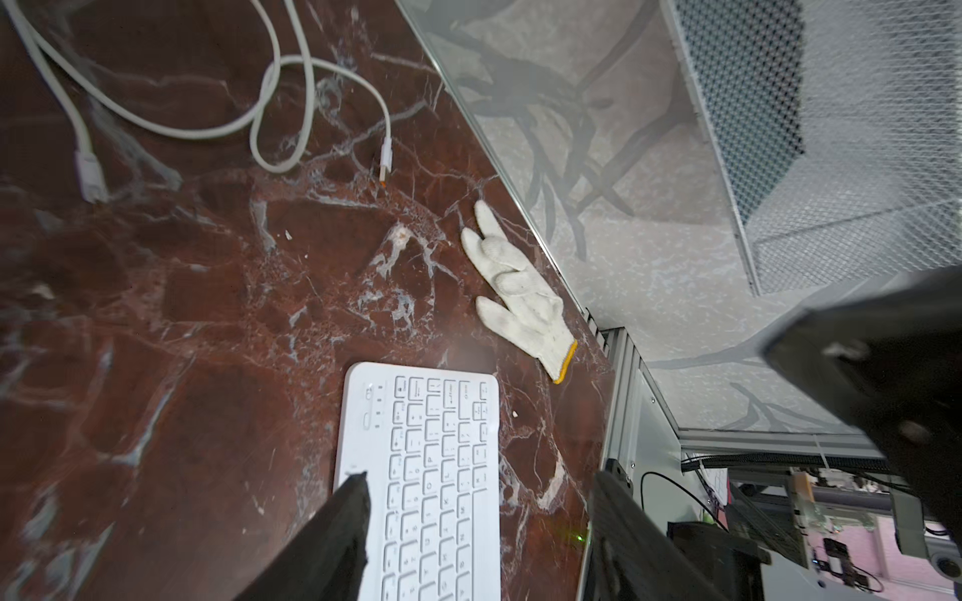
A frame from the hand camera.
Held up as a printed transparency and seen from its reverse side, which side of the plug at 95,195 would the white glove at 529,324 be on, left or right? left
Rotate this image 180 degrees: would the white glove at 529,324 then appear higher than the plug at 95,195? yes
From the camera's view, which side of the gripper is the white glove at 529,324 on, left or right? right
A rope from the camera is just long enough to reach the white glove at 529,324. Would it reach the plug at 95,195 too? yes
